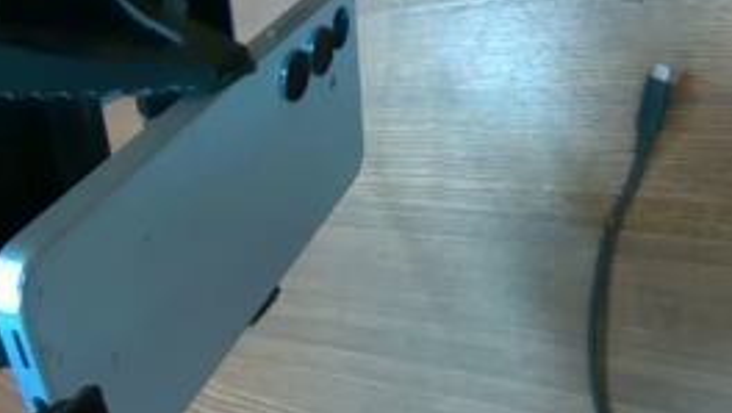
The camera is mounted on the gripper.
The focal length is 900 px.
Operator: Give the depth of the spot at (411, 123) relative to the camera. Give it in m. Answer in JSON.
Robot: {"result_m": 0.481}
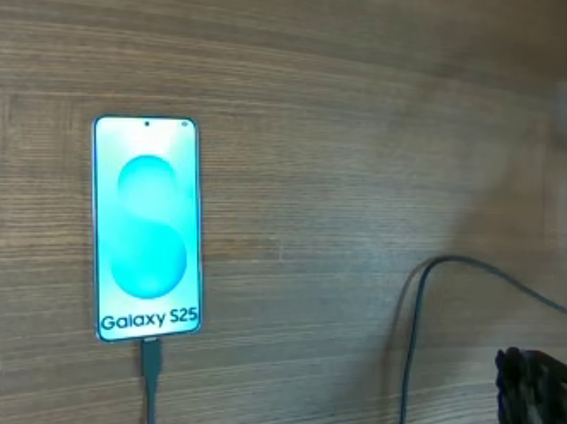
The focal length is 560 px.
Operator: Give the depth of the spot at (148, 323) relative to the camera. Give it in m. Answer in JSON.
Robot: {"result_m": 0.365}
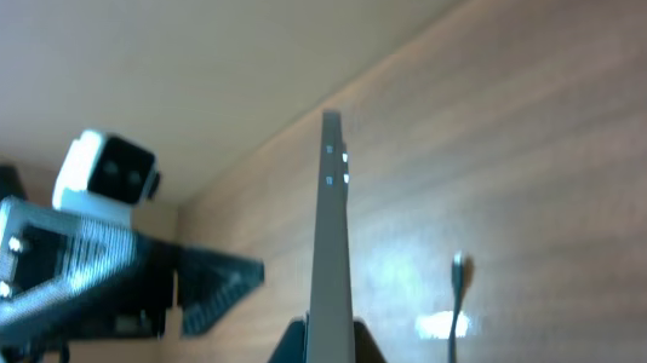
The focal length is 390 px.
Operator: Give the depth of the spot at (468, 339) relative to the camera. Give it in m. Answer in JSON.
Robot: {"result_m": 0.362}
